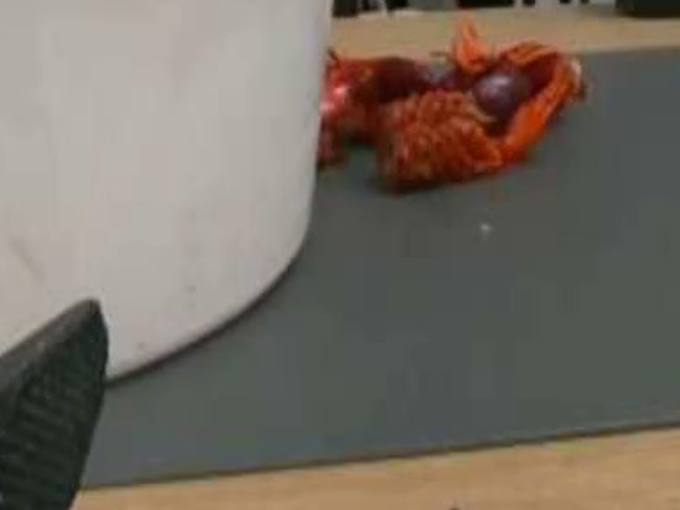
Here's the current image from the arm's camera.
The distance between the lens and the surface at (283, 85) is 23 cm.
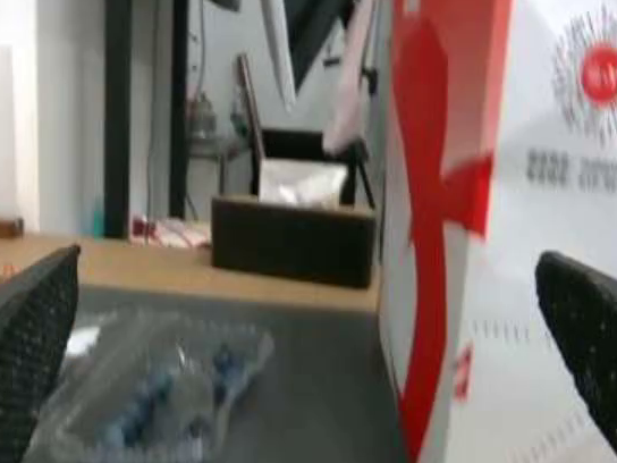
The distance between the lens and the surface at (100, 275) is 70 cm.
